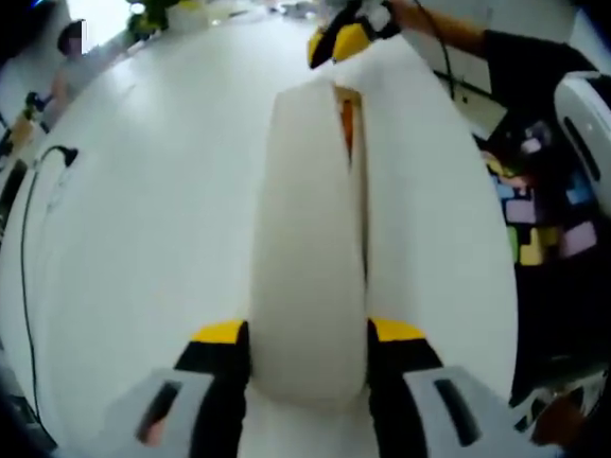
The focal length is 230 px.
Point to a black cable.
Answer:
[23,236]

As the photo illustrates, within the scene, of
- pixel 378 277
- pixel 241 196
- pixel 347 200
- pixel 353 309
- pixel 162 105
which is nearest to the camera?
pixel 353 309

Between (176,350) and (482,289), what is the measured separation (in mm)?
225

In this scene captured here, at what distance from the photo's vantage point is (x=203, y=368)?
64 millimetres

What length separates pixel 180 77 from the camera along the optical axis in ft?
0.858

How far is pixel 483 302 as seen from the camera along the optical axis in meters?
0.122

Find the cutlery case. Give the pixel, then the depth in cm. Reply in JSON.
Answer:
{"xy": [307, 247], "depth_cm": 10.9}

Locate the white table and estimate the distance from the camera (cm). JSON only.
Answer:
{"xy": [143, 216], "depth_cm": 15.5}

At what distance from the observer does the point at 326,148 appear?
0.436 ft

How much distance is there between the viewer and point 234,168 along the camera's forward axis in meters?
0.172

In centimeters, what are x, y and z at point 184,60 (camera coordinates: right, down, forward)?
(-24.8, -33.7, 30.0)

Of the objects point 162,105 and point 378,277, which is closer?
point 378,277

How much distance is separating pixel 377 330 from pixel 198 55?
1.674 feet

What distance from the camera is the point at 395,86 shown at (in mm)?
228

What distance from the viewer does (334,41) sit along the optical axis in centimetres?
18.4

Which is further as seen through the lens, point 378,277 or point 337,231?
point 378,277

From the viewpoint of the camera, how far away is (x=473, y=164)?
175 millimetres

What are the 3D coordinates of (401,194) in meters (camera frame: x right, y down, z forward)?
(0.074, -0.027, 0.159)

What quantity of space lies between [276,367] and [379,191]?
13.7 cm

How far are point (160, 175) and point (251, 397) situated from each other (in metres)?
0.197
